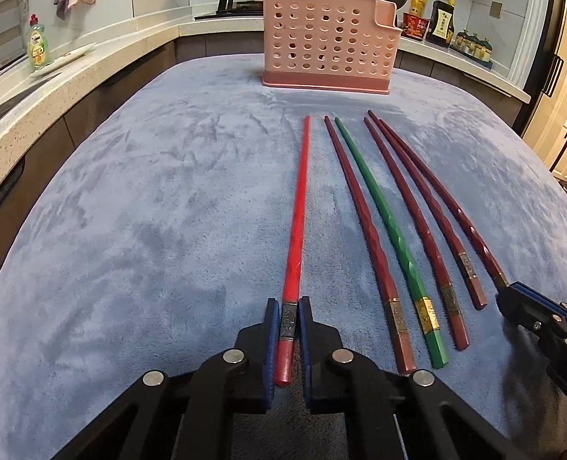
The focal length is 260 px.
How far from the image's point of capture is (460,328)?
4.43 inches

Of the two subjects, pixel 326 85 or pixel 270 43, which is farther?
pixel 326 85

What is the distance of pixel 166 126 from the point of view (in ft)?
0.795

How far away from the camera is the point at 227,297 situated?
0.422ft

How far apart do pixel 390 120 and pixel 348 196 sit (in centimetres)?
15.4

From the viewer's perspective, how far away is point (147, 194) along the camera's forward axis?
0.175 m

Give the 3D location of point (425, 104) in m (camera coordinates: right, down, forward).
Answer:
(0.211, -0.188, 0.319)

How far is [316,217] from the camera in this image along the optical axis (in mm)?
166

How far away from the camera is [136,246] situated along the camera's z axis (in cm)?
14.6

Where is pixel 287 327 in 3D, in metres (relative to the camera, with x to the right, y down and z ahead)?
(0.002, 0.045, 0.117)

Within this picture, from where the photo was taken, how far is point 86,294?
0.400ft

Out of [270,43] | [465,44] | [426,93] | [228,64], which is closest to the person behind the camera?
[270,43]

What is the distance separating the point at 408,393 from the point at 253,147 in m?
0.203

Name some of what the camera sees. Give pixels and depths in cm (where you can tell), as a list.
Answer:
- green chopstick (393, 232): 15.5 cm
- bright red chopstick (298, 216): 16.3 cm
- dish soap bottle (37, 47)
- stone counter (36, 110)
- pink perforated utensil holder (326, 45): 27.0 cm

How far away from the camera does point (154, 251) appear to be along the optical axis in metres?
0.145

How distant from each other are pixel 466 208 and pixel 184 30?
79.1 cm

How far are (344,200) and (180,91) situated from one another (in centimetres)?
28.8

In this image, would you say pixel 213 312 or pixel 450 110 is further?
pixel 450 110
